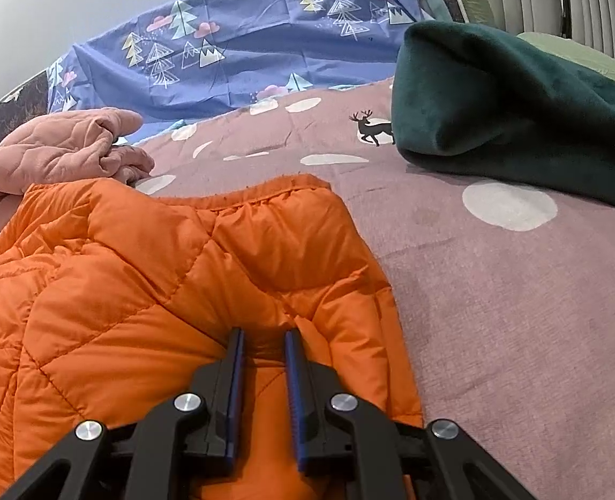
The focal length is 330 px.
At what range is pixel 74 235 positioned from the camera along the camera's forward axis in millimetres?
130

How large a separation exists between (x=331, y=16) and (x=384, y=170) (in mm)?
856

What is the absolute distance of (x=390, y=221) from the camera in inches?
7.48

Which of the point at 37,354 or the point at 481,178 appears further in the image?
the point at 481,178

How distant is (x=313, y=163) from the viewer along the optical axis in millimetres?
316

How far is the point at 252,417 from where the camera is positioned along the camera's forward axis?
3.36 inches

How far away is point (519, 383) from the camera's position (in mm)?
97

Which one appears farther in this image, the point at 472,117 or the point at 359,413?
the point at 472,117

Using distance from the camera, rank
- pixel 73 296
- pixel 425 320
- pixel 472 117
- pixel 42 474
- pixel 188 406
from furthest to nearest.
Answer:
pixel 472 117 → pixel 425 320 → pixel 73 296 → pixel 188 406 → pixel 42 474

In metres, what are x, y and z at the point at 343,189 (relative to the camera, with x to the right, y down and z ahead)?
(0.026, -0.043, 0.232)

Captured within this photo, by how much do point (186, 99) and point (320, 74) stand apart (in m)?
0.403

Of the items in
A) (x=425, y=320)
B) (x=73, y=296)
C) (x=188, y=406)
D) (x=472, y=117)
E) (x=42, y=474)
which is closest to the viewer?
(x=42, y=474)

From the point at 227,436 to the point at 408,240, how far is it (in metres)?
0.137

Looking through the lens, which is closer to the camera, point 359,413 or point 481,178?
point 359,413

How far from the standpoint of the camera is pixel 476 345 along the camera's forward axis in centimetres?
11.5

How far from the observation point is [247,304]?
0.117 meters

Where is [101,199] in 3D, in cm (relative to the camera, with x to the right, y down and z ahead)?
(-9.6, -2.5, 13.2)

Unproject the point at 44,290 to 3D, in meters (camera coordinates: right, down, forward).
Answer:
(-0.098, 0.015, 0.094)

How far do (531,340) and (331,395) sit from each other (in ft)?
0.293

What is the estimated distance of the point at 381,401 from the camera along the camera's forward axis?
9.0 cm

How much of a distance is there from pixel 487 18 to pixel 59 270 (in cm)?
136.3

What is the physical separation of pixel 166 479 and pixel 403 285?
0.127 metres

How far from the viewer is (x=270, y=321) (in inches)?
4.64
